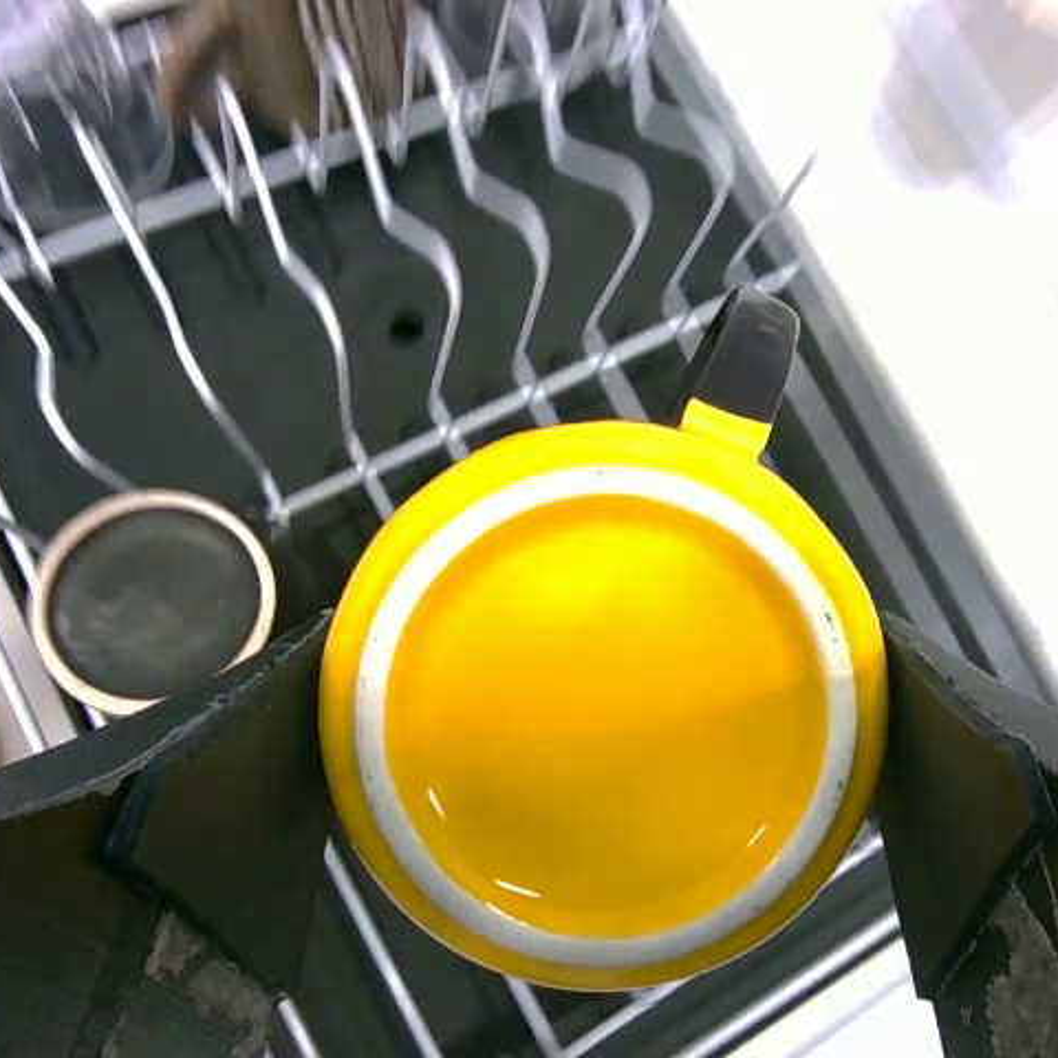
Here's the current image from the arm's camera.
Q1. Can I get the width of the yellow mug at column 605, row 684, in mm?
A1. 80 mm wide.

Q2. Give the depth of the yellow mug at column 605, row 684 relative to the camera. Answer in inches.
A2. About 4.7 in.

